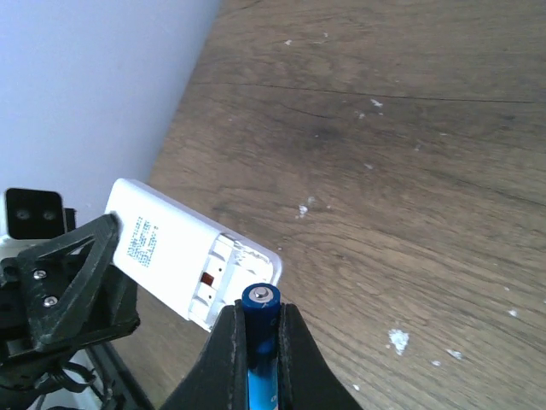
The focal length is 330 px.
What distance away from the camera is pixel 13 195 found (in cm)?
24.8

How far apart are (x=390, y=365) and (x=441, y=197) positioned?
0.151m

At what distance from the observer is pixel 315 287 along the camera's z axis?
34.5 centimetres

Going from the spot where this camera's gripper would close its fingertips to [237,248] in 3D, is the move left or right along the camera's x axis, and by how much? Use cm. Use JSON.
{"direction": "left", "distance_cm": 1.9}

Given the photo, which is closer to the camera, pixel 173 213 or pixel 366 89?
pixel 173 213

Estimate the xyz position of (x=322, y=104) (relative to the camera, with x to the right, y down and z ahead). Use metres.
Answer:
(0.062, -0.120, 0.398)

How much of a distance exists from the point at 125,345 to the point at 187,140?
0.345 meters

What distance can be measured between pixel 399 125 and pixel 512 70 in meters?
0.099

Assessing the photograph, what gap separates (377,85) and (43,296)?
35.2 cm

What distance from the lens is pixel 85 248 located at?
246 millimetres

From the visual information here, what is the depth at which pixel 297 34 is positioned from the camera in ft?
1.497

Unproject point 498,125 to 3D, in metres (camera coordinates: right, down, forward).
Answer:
(0.191, -0.067, 0.276)

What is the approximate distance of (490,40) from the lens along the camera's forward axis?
0.976 ft

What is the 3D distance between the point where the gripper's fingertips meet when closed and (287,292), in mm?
277

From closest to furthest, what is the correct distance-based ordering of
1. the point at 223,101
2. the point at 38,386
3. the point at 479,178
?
the point at 38,386, the point at 479,178, the point at 223,101

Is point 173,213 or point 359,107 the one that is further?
point 359,107

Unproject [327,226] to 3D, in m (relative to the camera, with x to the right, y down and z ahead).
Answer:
(0.059, 0.023, 0.354)

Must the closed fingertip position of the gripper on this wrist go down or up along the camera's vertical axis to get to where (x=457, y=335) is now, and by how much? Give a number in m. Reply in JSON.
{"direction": "down", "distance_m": 0.068}

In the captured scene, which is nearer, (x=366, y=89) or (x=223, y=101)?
(x=366, y=89)

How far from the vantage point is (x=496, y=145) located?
0.274 meters

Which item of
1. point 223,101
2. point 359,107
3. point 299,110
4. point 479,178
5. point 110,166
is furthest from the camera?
point 110,166

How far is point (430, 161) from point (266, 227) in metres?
0.194

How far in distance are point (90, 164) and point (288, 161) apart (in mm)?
395

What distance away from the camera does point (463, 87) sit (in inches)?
11.87

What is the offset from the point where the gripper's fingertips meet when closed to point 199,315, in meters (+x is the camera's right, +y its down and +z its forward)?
(-0.040, 0.024, 0.080)

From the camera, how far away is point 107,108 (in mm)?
588

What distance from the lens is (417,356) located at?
27.2 cm
